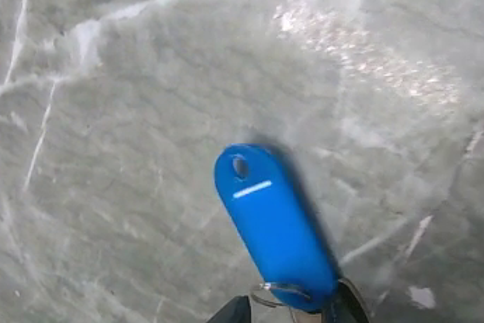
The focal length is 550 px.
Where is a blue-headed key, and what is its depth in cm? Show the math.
Pixel: (257, 191)
Edge pixels: (233, 144), (318, 309)
Apparent size = √((318 − 233)² + (309 − 144)²) = 186 px
Real size ≈ 4.8 cm
Distance from the camera = focal length × real size ÷ apparent size = 550 × 4.8 ÷ 186 = 14.2 cm
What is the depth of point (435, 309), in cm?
13.5
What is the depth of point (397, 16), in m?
0.110
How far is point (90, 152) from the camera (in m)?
0.184
